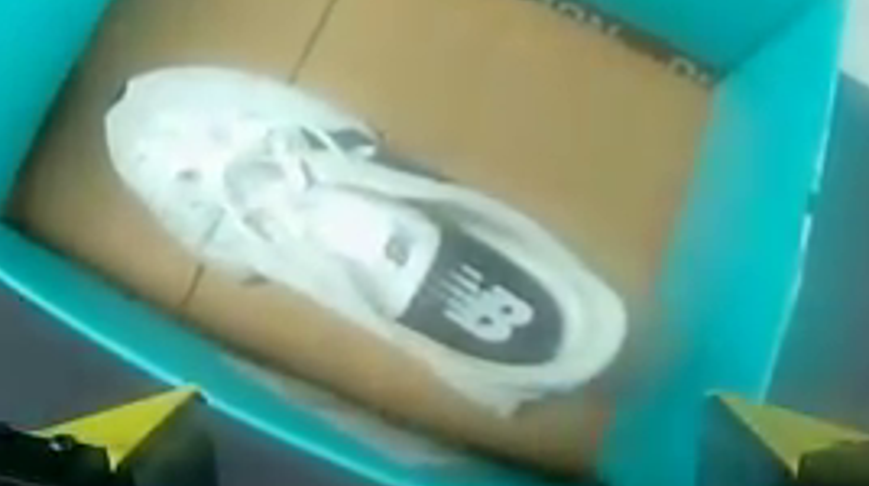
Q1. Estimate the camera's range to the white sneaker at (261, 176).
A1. Somewhere near 0.310m.

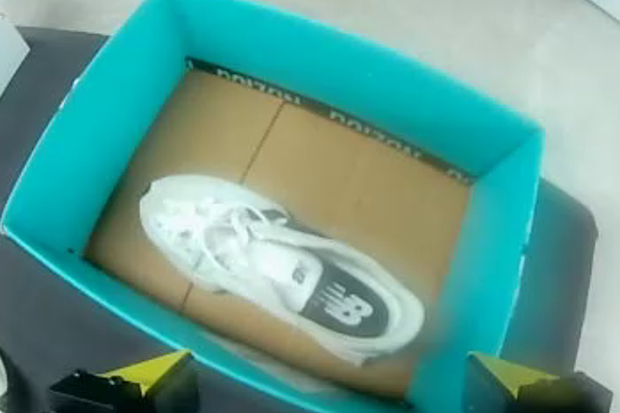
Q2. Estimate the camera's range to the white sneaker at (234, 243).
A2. Somewhere near 0.308m.

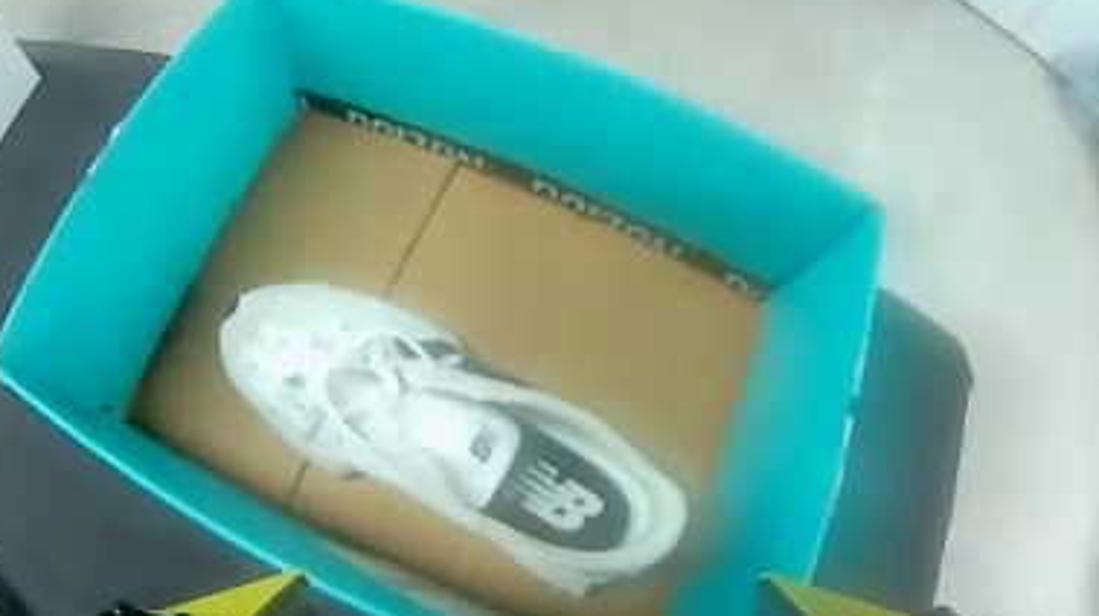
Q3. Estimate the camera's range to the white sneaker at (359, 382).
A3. Somewhere near 0.309m.

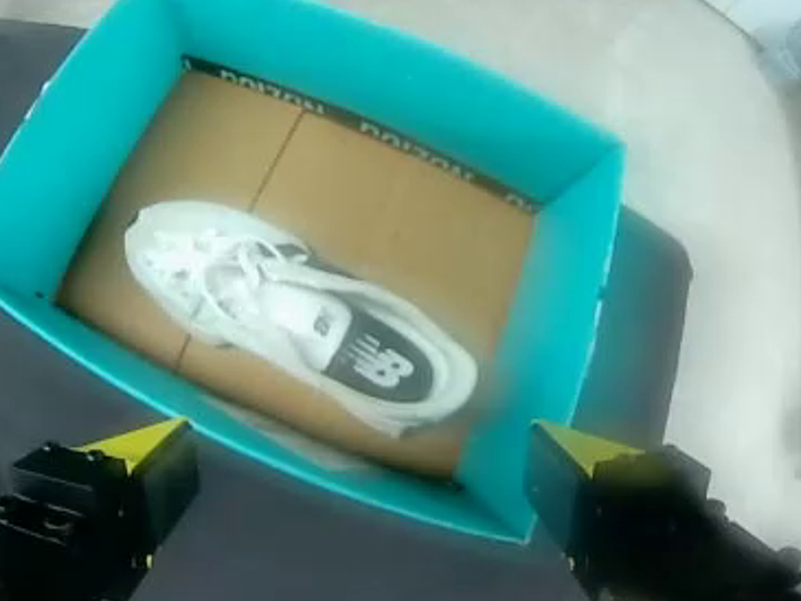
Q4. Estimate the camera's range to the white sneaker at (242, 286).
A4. Somewhere near 0.307m.

